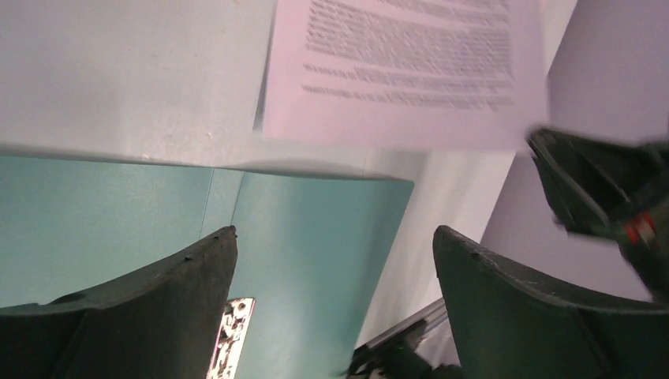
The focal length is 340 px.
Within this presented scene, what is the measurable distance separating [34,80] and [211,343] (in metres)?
0.127

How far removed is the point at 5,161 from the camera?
13.9cm

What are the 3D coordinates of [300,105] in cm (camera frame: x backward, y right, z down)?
(-23.2, -2.5, -6.1)

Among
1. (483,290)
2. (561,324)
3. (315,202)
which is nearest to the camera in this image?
(561,324)

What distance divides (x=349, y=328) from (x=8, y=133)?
374 mm

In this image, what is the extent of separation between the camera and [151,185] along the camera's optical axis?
183mm

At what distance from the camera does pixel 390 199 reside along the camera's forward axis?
0.365m

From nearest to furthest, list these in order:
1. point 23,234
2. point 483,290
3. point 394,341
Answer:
point 483,290
point 23,234
point 394,341

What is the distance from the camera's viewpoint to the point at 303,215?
27.7 centimetres

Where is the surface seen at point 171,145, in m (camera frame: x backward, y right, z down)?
(-0.182, -0.091, -0.026)

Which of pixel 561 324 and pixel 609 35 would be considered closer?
pixel 561 324

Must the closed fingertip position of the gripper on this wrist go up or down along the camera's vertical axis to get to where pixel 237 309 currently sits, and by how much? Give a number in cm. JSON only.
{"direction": "down", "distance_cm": 7.3}

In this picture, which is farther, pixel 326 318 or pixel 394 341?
pixel 394 341

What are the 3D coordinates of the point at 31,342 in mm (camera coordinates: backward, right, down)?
(-50, -46, 22)

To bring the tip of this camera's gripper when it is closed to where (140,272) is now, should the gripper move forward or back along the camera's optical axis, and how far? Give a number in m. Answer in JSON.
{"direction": "back", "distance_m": 0.059}

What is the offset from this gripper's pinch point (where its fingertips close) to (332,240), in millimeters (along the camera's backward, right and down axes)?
(-173, -3, 26)

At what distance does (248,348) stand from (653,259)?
31.5 centimetres

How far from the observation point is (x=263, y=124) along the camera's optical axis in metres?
0.218

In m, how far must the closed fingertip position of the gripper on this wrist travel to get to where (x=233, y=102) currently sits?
0.106

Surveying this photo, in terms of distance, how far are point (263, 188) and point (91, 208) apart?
100 mm

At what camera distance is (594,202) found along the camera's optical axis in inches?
9.21

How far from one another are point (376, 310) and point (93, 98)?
1.329ft

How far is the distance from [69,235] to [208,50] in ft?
0.388

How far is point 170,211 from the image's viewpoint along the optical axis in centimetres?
19.7

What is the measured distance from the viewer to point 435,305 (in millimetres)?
620

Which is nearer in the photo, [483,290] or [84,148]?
[483,290]

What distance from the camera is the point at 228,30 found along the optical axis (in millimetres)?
179
